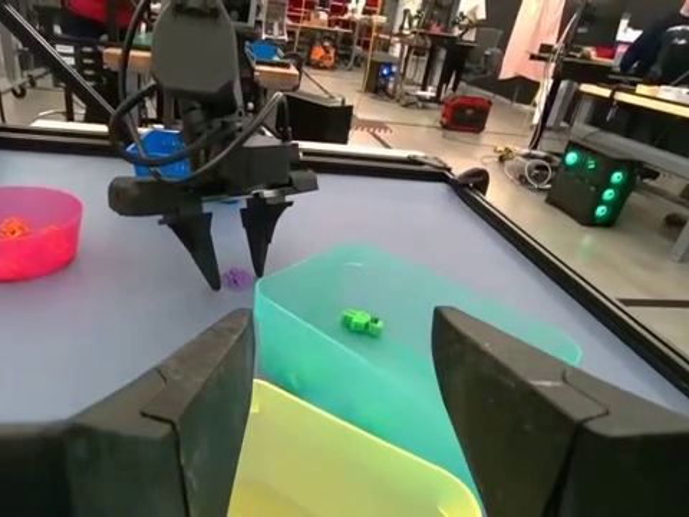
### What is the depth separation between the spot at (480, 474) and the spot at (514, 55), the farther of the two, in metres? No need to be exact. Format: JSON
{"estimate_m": 4.9}

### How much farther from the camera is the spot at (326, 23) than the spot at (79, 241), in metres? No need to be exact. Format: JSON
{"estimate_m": 4.5}

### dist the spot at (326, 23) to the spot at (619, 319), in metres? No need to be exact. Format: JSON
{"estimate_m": 5.2}

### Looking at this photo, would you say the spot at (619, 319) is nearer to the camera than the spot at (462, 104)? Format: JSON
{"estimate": true}

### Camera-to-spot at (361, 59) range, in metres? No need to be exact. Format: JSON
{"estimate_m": 5.2}

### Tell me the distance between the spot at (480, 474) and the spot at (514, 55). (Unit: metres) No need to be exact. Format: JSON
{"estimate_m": 5.6}

